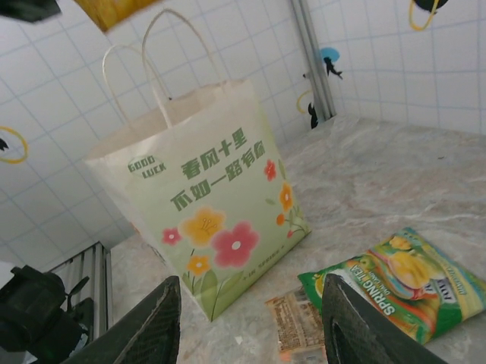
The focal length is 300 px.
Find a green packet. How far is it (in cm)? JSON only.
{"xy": [426, 293], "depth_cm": 29.6}
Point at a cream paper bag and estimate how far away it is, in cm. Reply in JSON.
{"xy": [200, 183], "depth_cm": 33.1}
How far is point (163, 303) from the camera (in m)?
0.08
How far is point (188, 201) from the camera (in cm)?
33.1
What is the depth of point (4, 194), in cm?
63.0
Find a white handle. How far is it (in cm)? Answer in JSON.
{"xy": [169, 124], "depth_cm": 30.0}
